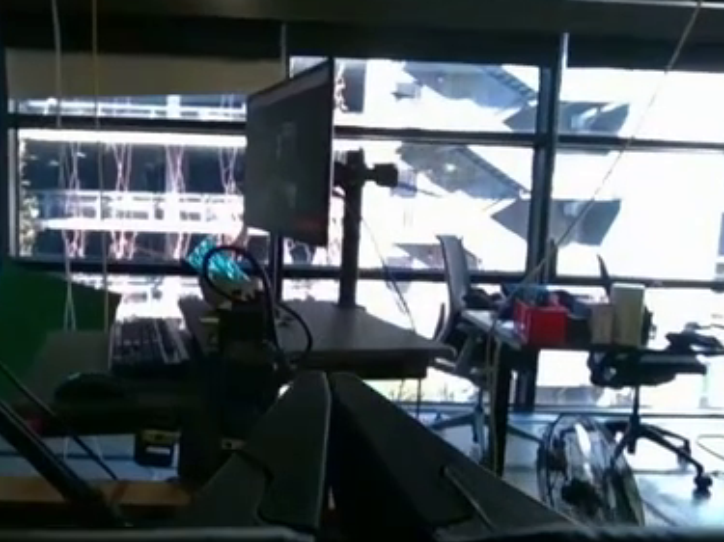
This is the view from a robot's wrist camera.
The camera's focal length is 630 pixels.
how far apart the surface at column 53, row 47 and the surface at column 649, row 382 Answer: About 3.37 m, straight-line.
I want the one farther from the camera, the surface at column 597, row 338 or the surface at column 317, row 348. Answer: The surface at column 597, row 338 is the farther one.
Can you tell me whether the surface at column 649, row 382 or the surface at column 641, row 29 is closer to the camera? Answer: The nearer one is the surface at column 649, row 382.
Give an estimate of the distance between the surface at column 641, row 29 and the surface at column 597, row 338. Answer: They're about 2.04 m apart.
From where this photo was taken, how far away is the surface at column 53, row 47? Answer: It's 3.20 m away.
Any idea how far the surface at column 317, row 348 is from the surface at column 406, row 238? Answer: Looks like 2.48 m.
